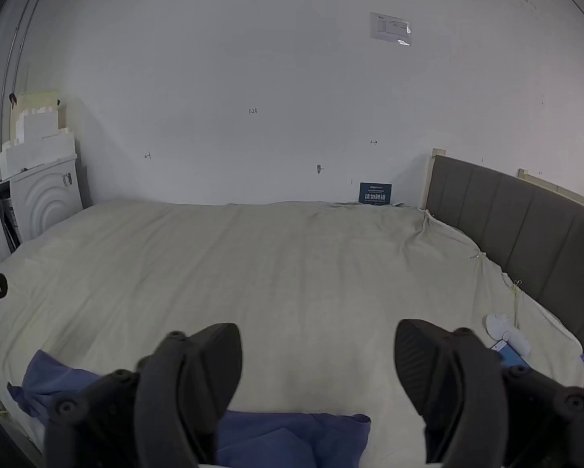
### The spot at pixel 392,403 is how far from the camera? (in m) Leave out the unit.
0.270

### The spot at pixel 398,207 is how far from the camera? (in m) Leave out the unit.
1.039

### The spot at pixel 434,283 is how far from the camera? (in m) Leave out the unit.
0.510

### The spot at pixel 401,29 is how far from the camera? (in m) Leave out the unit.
0.746

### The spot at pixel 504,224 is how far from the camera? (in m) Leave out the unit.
0.490

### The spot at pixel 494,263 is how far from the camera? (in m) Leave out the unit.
0.499

